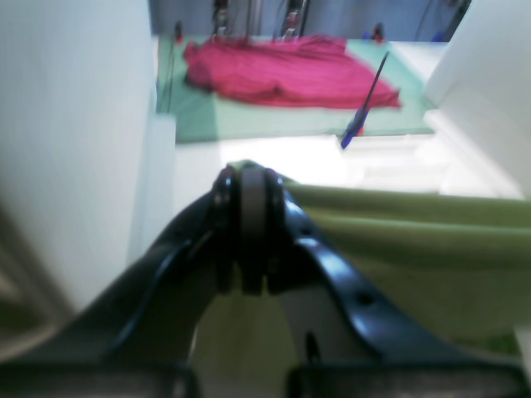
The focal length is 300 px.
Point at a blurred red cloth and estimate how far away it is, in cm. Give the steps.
Position in the image: (284, 72)
Edge pixels: (187, 67), (375, 74)
Apparent size = sqrt((375 - 187)^2 + (74 - 67)^2) = 188 px
Real size: about 62.7 cm
Depth = focal length * real size / apparent size = 300 * 62.7 / 188 = 100.1 cm
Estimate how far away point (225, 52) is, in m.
1.071
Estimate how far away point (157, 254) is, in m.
0.076
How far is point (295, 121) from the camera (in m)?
0.842
